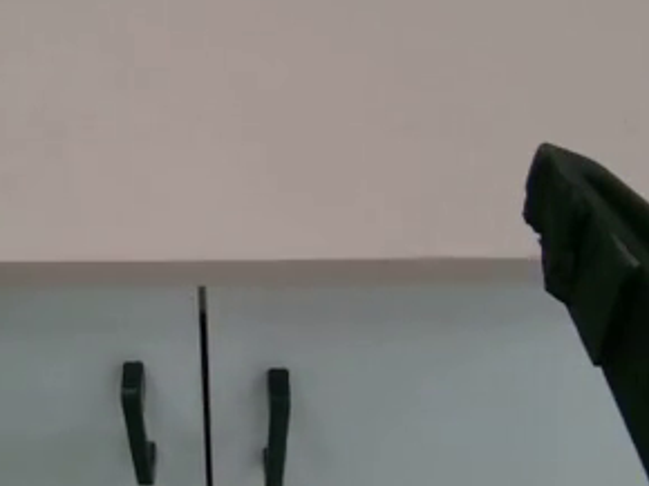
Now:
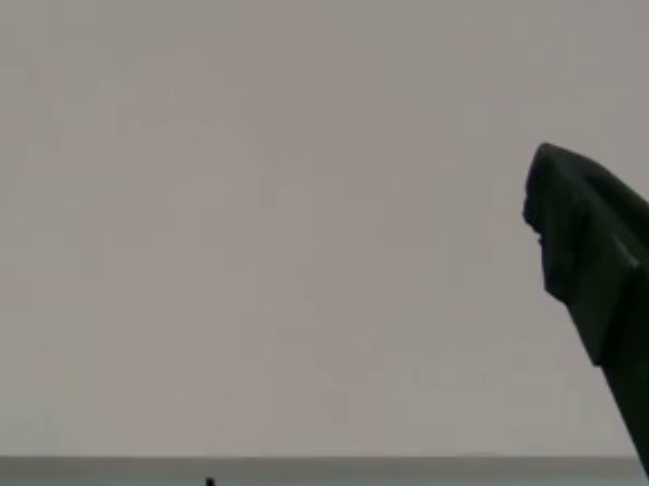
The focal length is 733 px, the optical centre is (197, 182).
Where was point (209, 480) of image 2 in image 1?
[200, 287]
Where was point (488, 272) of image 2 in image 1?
[462, 129]
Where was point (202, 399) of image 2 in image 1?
[195, 222]
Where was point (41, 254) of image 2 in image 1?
[45, 119]
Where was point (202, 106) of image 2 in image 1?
[196, 7]
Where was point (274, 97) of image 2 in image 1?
[264, 0]
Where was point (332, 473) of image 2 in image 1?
[315, 286]
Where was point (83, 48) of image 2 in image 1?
out of view
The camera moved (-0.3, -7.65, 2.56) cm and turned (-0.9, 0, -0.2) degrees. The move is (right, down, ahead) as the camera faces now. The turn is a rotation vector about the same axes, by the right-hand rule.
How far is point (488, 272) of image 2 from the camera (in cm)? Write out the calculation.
In image 1: (462, 129)
Lens distortion: small
With the camera's turn undone = (462, 129) rotated by (0.9, 0, 0.2) degrees = (463, 118)
Disparity in y = 118 − 272 = -154 px
Pixels from centre = 118 − 182 = -64 px
Depth = (focal length × move down − pixels from centre × move ahead) ÷ disparity = (733 × (-7.65) − (-64) × 2.56) ÷ (-154) = (-5607.45 − (-163.84)) ÷ (-154) = -5443.61 ÷ (-154) = 35.3 cm
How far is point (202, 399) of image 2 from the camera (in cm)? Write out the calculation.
In image 1: (195, 222)
Lens distortion: small
With the camera's turn undone = (195, 222) rotated by (0.9, 0, 0.2) degrees = (195, 210)
Disparity in y = 210 − 399 = -189 px
Pixels from centre = 210 − 182 = 28 px
Depth = (focal length × move down − pixels from centre × move ahead) ÷ disparity = (733 × (-7.65) − 28 × 2.56) ÷ (-189) = (-5607.45 − 71.68) ÷ (-189) = -5679.13 ÷ (-189) = 30.0 cm
